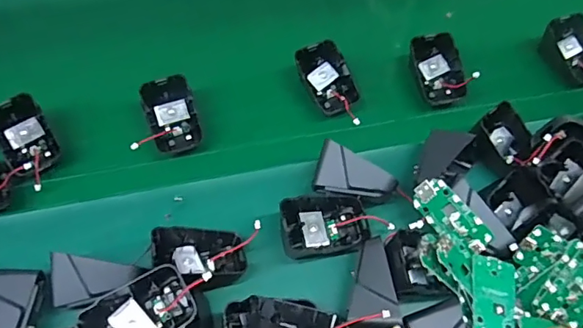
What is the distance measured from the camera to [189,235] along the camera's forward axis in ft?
1.247

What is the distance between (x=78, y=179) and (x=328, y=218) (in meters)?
0.224

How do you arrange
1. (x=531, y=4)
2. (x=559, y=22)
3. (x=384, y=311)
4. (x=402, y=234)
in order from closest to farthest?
(x=384, y=311)
(x=402, y=234)
(x=559, y=22)
(x=531, y=4)

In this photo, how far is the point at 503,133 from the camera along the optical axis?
428 mm

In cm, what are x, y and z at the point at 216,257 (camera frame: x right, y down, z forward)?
(-5.8, 7.3, 37.8)

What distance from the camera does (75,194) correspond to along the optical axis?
42.9 centimetres

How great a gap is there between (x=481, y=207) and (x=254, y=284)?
0.184m

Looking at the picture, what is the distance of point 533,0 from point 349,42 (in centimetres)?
35.0

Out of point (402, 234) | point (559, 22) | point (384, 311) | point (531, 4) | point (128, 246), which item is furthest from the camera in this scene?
point (531, 4)

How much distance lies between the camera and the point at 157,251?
350 mm

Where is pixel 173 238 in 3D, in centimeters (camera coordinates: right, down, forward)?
(-8.9, 5.6, 36.7)

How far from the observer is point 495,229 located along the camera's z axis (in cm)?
35.6

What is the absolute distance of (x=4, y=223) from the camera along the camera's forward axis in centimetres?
41.2

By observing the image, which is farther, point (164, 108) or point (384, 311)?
point (164, 108)

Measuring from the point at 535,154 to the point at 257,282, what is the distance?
0.245m

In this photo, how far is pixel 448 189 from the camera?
14.42 inches

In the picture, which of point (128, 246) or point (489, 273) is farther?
point (128, 246)

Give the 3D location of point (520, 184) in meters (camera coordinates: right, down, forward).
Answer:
(0.183, 0.017, 0.384)

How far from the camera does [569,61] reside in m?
0.489

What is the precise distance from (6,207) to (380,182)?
1.035ft

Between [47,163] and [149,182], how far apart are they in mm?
88

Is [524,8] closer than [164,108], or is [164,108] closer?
[164,108]

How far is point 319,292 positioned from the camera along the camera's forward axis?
15.52 inches
